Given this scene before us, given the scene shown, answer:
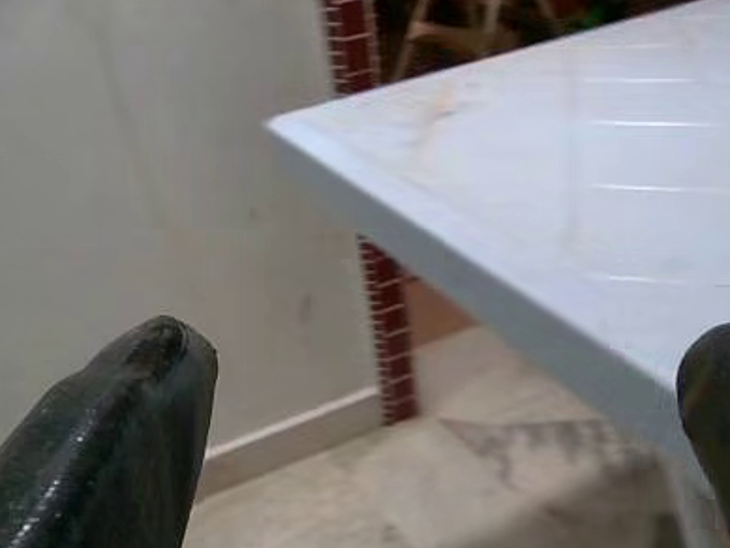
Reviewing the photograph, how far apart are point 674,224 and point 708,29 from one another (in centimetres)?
52.6

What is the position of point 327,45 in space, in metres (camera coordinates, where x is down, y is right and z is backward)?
(-0.318, -0.053, -1.076)

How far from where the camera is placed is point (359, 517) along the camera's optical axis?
1176mm

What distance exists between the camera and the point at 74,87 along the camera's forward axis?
0.983m

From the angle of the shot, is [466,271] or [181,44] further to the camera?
[181,44]

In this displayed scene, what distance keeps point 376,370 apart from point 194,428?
123.1cm

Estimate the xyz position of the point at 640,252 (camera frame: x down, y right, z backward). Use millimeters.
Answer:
(-11, 138, -379)

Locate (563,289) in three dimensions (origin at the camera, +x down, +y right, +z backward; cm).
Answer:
(0.8, 9.5, -36.0)

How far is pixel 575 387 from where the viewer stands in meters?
0.361

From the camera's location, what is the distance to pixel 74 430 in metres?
0.069

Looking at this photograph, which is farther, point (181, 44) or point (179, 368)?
point (181, 44)

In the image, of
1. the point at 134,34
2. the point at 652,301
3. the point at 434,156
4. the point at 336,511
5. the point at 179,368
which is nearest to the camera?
the point at 179,368

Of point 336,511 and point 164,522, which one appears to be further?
point 336,511

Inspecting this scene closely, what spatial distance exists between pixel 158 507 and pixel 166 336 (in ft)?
0.068

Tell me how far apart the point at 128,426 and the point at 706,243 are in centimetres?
36.7

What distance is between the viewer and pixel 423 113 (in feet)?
2.032

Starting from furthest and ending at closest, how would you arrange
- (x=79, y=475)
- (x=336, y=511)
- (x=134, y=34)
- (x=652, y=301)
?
(x=336, y=511) > (x=134, y=34) > (x=652, y=301) > (x=79, y=475)

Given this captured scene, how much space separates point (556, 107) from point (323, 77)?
572 millimetres

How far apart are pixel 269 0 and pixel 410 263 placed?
671mm

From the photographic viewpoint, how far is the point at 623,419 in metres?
0.331

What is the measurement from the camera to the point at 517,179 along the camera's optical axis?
476mm

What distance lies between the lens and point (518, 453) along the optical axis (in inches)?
49.19

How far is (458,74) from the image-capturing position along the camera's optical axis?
717mm
